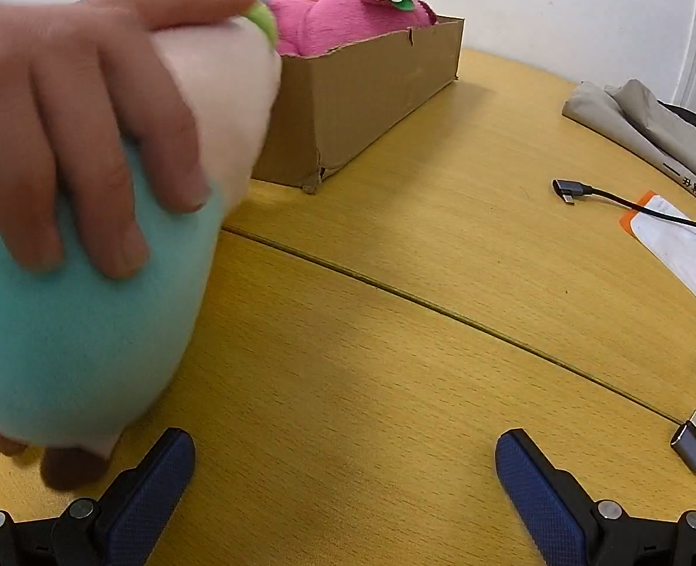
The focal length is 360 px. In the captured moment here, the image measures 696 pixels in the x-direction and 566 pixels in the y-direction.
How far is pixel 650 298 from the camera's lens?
0.516 feet

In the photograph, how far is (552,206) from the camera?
21.1 cm

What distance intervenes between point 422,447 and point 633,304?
14.9cm

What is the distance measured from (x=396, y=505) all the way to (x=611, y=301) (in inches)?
5.98

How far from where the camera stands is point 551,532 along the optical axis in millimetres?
62

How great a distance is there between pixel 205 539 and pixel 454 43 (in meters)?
0.47

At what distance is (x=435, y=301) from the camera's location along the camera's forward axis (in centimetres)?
15.4

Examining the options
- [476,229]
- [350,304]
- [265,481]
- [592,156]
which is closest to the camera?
[265,481]

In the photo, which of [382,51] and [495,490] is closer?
[495,490]

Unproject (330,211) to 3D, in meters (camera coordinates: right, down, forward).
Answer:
(-0.010, -0.040, 0.198)

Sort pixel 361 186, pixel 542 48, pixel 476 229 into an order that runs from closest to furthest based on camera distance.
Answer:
pixel 476 229
pixel 361 186
pixel 542 48

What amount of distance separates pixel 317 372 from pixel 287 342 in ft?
0.06

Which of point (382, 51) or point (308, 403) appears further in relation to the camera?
point (382, 51)

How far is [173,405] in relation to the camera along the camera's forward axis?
0.12m

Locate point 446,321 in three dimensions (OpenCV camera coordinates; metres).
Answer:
(0.041, 0.016, 0.146)

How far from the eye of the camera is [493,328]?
0.14 metres

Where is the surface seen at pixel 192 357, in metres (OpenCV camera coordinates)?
(-0.063, 0.029, 0.135)

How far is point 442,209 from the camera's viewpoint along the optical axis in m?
0.20

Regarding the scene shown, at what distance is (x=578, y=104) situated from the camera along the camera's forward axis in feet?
1.13

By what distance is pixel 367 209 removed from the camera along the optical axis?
0.655 ft

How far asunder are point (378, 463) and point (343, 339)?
0.05 metres

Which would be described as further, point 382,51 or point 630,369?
point 382,51

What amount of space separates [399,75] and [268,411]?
0.26 m
